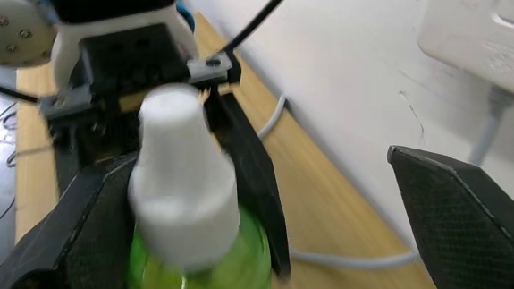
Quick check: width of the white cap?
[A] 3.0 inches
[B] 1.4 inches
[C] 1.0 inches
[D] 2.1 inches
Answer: [C]
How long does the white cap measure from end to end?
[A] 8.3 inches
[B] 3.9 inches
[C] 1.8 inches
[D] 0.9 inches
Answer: [C]
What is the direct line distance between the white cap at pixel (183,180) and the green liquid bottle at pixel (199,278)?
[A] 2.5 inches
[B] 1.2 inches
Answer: [B]
